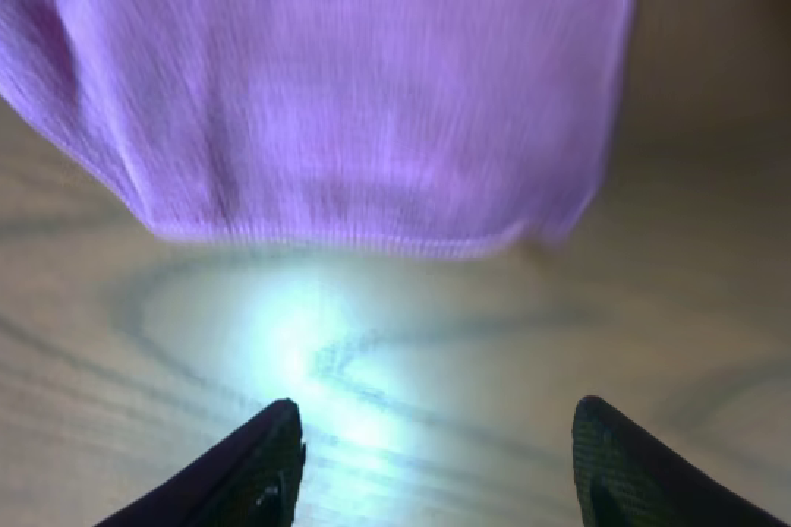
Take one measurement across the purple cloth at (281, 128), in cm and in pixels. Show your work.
Physical size ≈ 23.8 cm
Edges: (35, 128), (610, 128)
Size in the image = 610 - 35 = 575 px
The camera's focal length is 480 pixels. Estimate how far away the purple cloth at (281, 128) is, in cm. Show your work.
Depth = focal length * physical size / size in the image = 480 * 23.8 / 575 = 19.9 cm
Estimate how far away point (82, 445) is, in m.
0.225
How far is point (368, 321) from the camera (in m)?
0.198
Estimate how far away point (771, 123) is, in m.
0.169
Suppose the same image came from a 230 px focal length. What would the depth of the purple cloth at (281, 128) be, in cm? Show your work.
Depth = focal length * physical size / size in the image = 230 * 23.8 / 575 = 9.5 cm
